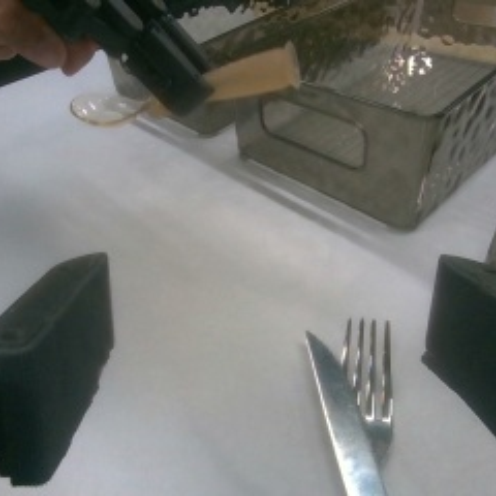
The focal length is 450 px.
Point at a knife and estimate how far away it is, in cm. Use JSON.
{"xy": [352, 449], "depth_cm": 17.9}
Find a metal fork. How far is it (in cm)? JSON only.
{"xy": [373, 385], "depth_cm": 20.1}
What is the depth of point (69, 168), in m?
0.37
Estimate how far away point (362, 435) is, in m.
0.18
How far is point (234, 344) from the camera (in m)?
0.23
